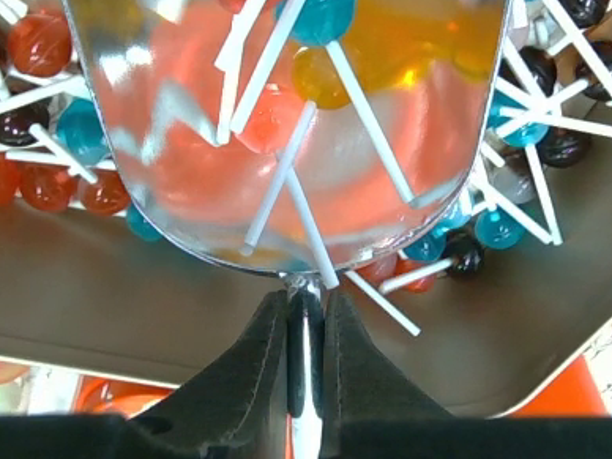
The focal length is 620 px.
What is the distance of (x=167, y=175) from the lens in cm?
11.2

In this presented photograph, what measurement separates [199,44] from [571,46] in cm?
9.3

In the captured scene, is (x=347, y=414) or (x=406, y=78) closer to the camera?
(x=347, y=414)

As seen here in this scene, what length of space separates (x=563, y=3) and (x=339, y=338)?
0.090m

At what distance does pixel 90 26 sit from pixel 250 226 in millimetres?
43

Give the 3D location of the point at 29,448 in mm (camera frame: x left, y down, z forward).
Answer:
(15, 12, 34)

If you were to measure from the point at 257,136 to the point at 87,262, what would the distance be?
80mm

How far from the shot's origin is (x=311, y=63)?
0.332 feet

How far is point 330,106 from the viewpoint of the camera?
0.347 feet

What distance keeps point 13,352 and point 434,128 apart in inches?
4.09

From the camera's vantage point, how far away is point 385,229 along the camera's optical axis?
0.387 ft

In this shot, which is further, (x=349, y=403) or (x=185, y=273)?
(x=185, y=273)

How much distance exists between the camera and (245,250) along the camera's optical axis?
0.119 metres

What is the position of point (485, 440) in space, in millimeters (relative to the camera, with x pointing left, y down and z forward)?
(-10, 11, 33)

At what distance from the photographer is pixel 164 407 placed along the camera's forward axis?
8.2cm

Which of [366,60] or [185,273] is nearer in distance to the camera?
[366,60]

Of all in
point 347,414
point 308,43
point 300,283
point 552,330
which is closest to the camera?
point 347,414

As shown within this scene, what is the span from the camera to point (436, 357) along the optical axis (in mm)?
185

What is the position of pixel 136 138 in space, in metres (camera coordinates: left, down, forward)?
(0.029, -0.016, 0.109)

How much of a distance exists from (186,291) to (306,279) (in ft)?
0.194

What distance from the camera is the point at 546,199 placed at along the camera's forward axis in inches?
6.50

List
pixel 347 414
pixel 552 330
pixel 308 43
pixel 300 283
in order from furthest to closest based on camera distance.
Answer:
pixel 552 330
pixel 300 283
pixel 308 43
pixel 347 414

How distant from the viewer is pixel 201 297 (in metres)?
0.173
